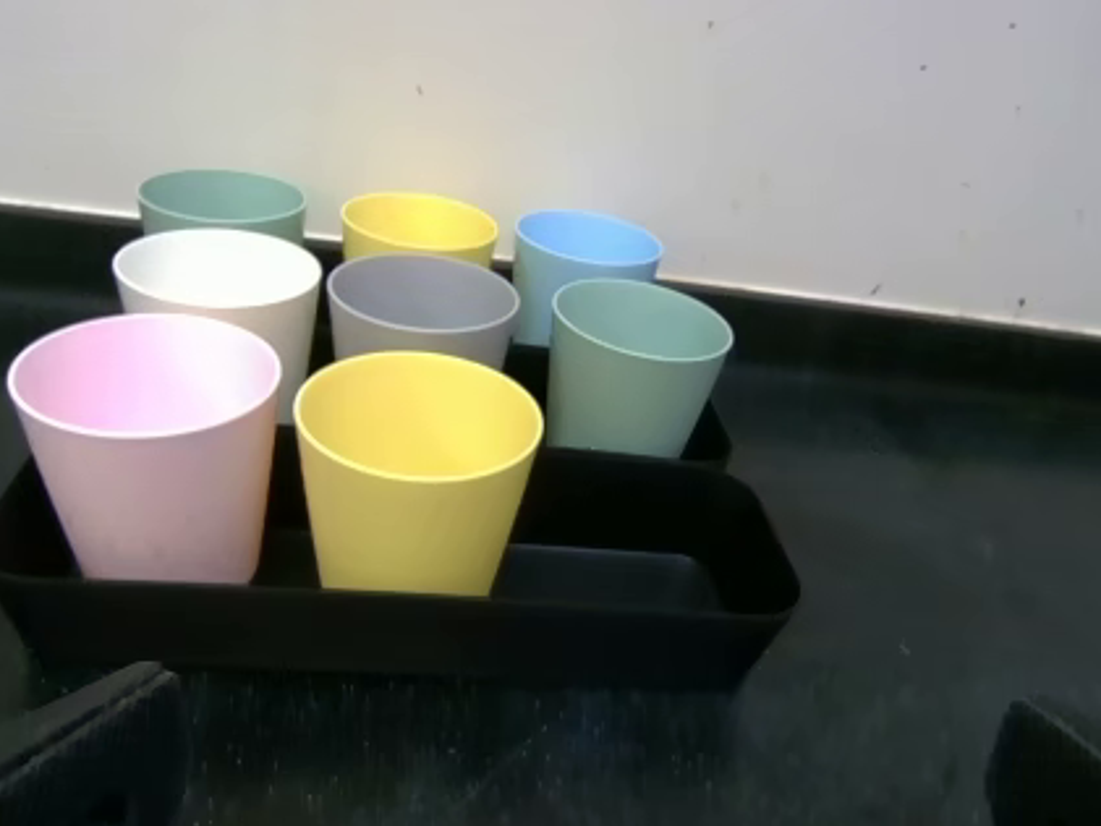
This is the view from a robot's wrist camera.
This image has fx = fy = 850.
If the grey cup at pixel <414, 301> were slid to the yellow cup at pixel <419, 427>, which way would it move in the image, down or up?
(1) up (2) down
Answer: 2
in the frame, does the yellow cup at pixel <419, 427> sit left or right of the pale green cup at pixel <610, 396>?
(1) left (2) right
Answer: 1
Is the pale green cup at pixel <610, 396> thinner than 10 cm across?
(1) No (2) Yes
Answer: 2
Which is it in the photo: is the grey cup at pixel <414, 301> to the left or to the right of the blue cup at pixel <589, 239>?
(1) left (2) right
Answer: 1
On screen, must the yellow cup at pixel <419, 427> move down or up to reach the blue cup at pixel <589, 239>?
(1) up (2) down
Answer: 1
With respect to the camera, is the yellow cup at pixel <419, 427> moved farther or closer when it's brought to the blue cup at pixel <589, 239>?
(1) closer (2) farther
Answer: 2
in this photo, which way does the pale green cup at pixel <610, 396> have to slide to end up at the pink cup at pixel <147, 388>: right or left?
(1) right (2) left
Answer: 2
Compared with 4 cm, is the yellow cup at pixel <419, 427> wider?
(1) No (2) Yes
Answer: 2
